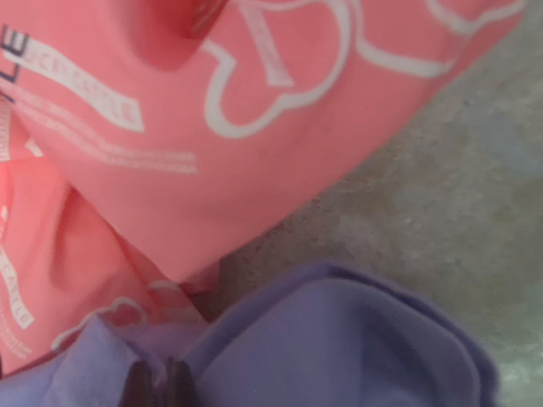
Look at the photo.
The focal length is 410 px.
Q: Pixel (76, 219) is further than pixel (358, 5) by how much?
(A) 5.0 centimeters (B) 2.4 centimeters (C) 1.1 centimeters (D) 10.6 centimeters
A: A
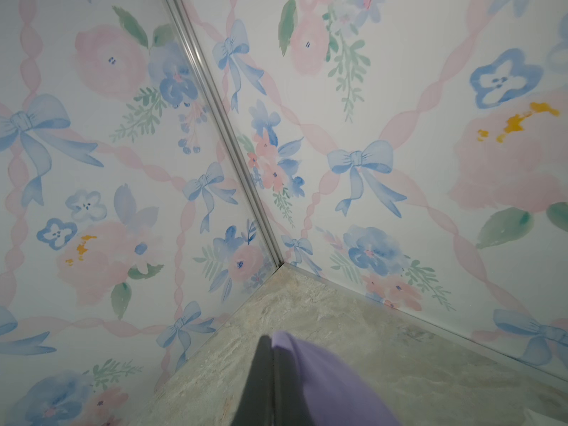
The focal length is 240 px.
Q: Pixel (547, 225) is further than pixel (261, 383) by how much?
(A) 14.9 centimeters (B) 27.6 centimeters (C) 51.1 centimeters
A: B
